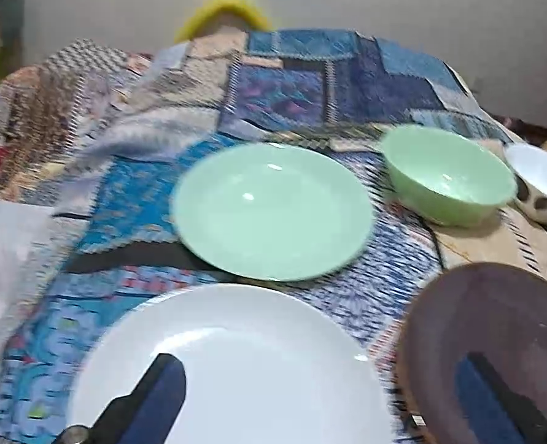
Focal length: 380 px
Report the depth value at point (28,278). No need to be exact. About 39 cm.
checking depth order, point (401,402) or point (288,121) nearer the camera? Should be point (401,402).
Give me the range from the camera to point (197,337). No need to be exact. It's roughly 25 cm from the lens.
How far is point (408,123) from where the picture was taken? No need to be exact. Looks like 59 cm.
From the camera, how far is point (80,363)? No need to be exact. Point (80,363) sits about 23 cm away.
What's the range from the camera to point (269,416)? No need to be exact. 21 cm.
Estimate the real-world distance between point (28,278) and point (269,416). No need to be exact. About 35 cm.
